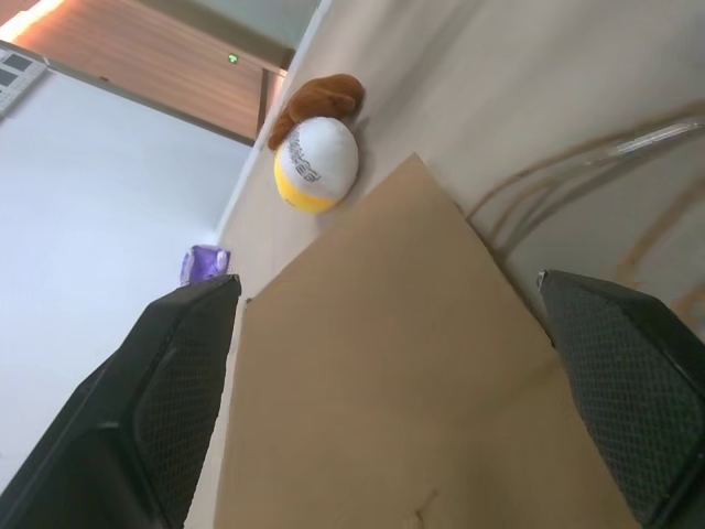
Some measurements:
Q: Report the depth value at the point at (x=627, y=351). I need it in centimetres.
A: around 7.0 centimetres
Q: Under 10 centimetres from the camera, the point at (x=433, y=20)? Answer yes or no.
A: no
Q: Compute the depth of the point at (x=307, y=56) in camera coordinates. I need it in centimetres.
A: around 67.1 centimetres
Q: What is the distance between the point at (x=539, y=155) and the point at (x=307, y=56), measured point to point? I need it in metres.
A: around 0.582 metres
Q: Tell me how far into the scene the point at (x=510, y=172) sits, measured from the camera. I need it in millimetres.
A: around 195 millimetres
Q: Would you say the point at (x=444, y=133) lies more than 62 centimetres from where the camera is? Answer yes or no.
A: no
